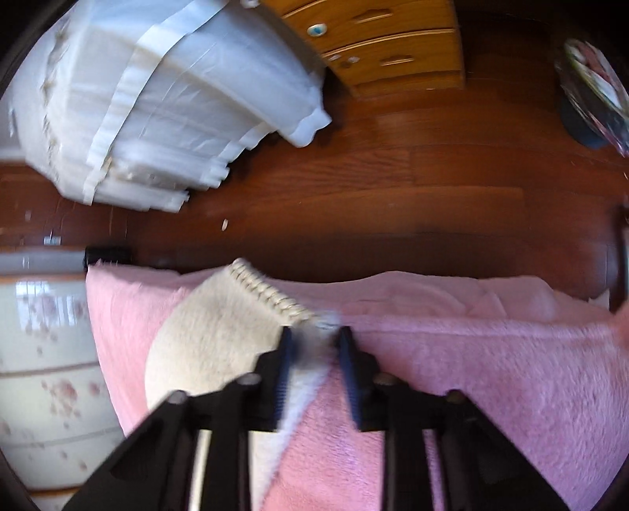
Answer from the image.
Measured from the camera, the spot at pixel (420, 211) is 53 centimeters away.
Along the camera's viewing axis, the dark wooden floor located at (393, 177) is 56 centimeters out.
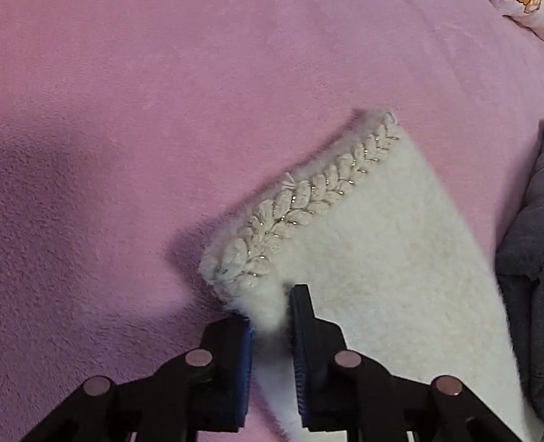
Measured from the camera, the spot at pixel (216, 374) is 8 centimeters away.
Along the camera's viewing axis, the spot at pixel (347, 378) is 7 centimeters out.
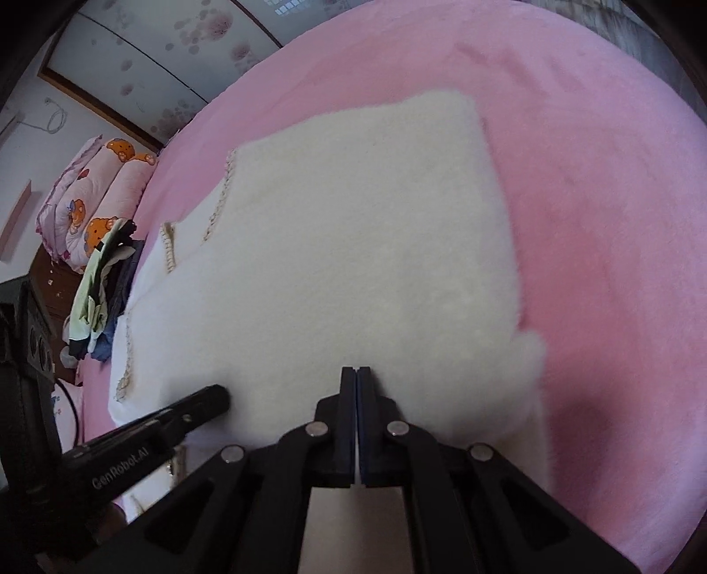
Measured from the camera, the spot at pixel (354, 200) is 15 centimeters away.
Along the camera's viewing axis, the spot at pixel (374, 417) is 9 centimeters out.
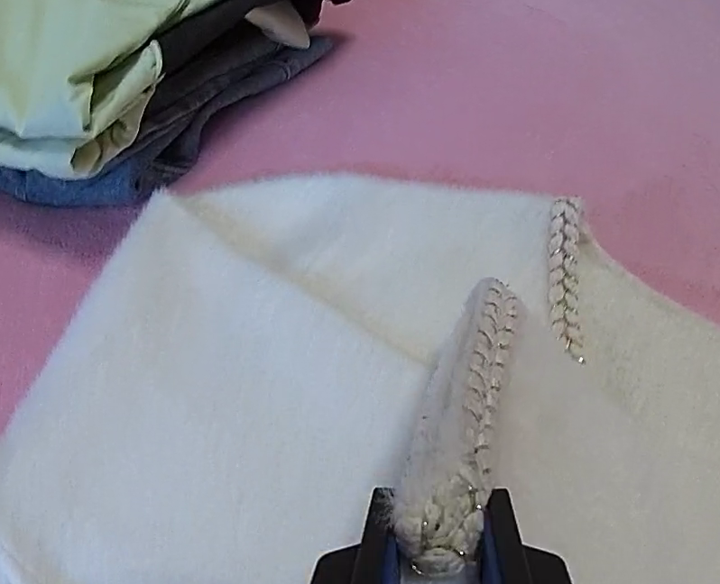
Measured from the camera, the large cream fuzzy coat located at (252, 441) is 22 centimeters away.
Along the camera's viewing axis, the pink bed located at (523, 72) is 47 centimeters out.
